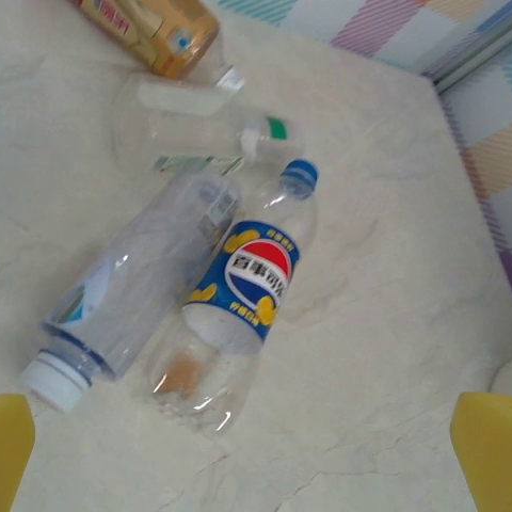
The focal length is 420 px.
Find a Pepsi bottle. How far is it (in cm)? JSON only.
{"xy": [205, 362], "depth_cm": 29.7}
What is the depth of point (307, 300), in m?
0.367
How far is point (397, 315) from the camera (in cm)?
42.2
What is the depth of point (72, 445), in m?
0.237
